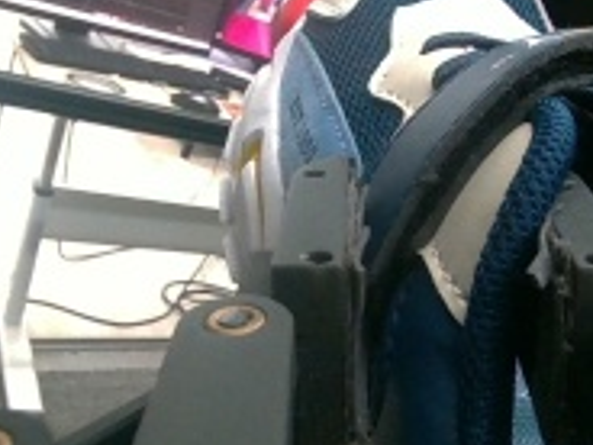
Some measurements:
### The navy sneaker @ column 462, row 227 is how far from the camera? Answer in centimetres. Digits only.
8.9

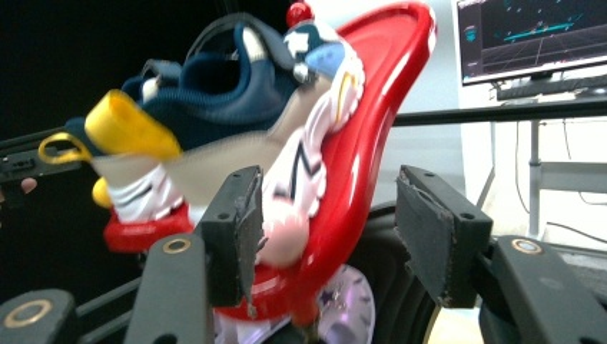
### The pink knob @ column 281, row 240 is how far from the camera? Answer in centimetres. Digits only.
15.2

